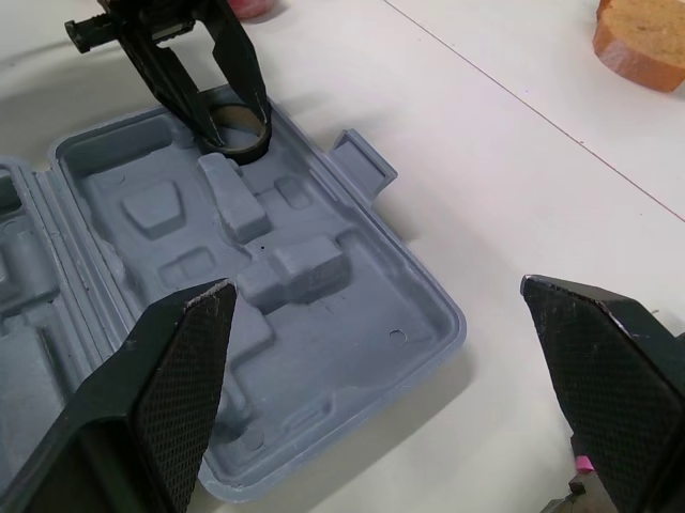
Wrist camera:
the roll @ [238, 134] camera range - 24.5 cm
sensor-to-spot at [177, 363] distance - 6.8 cm
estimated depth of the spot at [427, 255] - 22.1 cm
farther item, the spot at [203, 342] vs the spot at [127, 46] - the spot at [127, 46]
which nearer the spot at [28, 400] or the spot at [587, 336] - the spot at [587, 336]
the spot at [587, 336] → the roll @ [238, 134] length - 21.7 cm
